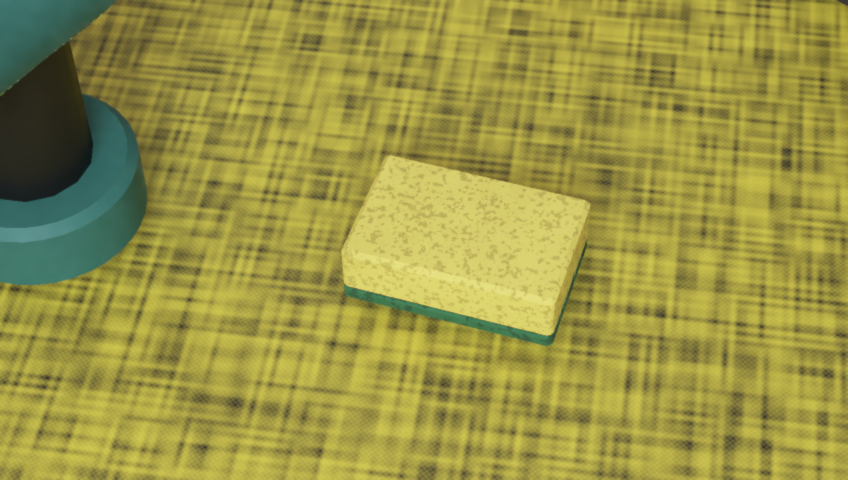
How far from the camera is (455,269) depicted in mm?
683

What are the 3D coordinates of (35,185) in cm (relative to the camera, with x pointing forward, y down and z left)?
(69.6, -2.2, 15.5)

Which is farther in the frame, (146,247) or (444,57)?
(444,57)

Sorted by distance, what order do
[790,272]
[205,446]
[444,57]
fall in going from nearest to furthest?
[205,446] → [790,272] → [444,57]

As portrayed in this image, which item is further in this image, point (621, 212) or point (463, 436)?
point (621, 212)

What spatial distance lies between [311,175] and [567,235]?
0.13 metres

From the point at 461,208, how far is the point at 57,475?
189 mm

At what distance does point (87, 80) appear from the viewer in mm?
797

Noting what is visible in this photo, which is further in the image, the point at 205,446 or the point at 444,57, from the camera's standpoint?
the point at 444,57

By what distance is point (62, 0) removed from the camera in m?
0.64

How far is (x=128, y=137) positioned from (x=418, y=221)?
0.13 metres

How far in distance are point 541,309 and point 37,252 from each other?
0.665 feet

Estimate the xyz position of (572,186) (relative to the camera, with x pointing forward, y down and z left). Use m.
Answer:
(0.749, -0.023, -0.064)

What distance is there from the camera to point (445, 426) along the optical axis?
2.197 ft

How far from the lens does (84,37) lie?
0.81m

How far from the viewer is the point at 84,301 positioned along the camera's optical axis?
2.338 feet

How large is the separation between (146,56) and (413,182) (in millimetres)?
167

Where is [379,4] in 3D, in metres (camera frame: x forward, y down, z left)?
(0.827, -0.112, 0.021)

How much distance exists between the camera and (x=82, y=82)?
79.6cm

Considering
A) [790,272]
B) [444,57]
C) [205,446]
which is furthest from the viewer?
[444,57]

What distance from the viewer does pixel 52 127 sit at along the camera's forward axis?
2.230ft

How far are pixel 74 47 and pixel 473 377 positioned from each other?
0.26 metres

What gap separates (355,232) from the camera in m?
0.70
